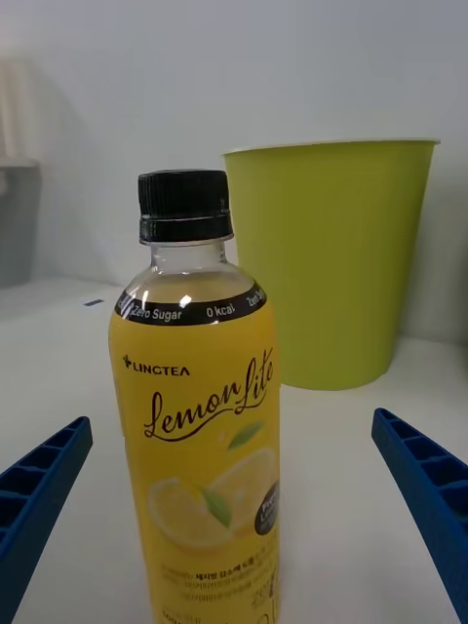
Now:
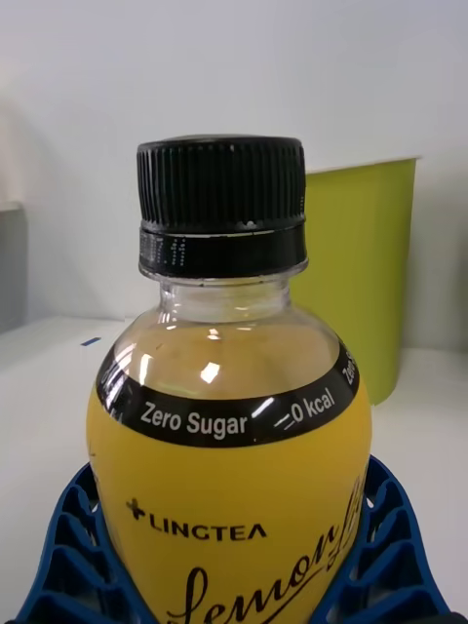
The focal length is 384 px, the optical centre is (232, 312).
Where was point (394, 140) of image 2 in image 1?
[414, 126]
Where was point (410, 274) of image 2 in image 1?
[416, 263]
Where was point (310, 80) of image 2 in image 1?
[337, 56]
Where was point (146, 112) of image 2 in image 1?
[169, 77]
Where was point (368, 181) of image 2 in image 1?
[381, 159]
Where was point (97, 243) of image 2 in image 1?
[108, 207]
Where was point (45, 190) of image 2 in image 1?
[61, 149]
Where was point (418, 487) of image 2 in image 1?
hidden
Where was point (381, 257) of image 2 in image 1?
[387, 238]
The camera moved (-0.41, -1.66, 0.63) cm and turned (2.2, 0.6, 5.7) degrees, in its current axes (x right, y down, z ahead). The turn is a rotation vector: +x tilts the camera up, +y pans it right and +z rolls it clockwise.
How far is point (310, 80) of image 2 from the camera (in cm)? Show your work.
In image 1: (337, 56)
Lens distortion: small
Corrected for the turn = (337, 56) rotated by (-2.2, -0.6, -5.7) degrees = (306, 69)
Parallax in y = 69 - 80 = -11 px
Pixels from centre = 69 - 312 = -243 px
Depth = (focal length · move down - pixels from centre · move ahead) / parallax = (384 · (-1.66) - (-243) · 0.63) / (-11) = (-637.44 - (-153.09)) / (-11) = -484.35 / (-11) = 44.0 cm
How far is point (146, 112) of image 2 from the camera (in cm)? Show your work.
In image 1: (169, 77)
Lens distortion: small
Corrected for the turn = (169, 77) rotated by (-2.2, -0.6, -5.7) degrees = (144, 104)
Parallax in y = 104 - 112 = -8 px, too small to triangulate
Depth by eye ≈ 57.7 cm
